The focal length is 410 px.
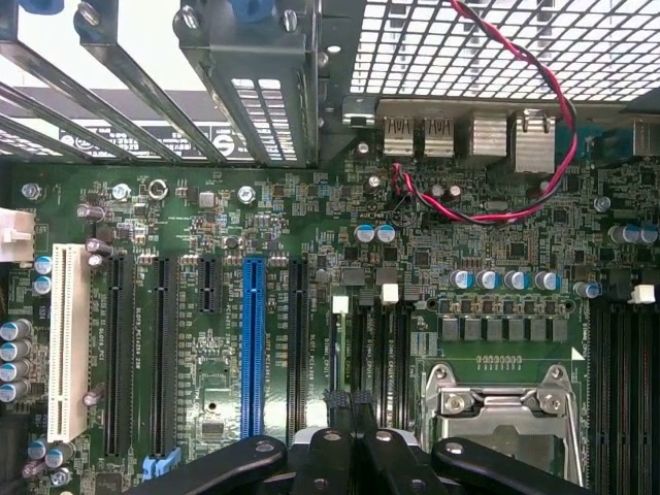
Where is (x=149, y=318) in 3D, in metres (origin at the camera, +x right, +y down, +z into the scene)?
(-0.083, 0.030, 0.187)

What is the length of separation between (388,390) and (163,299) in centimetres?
11.1

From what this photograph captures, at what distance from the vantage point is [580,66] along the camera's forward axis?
129 millimetres

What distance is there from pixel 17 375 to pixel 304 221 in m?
0.147

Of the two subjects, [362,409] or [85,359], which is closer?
[362,409]

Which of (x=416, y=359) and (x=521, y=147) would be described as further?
(x=416, y=359)

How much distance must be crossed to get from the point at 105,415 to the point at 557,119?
235mm

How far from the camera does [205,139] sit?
0.499 feet

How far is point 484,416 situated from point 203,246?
15.2 centimetres

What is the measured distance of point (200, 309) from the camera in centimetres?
18.2

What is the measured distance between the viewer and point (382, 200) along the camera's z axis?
0.192m

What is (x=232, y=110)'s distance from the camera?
0.119 m

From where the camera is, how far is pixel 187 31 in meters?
0.083

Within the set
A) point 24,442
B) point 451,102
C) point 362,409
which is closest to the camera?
point 362,409

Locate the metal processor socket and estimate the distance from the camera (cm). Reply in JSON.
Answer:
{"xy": [499, 405], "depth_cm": 18.6}

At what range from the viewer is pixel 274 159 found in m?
0.177

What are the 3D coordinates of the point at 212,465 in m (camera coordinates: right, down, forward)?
(-0.024, 0.044, 0.082)

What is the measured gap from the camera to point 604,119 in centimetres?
17.2

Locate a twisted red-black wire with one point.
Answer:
(496, 218)
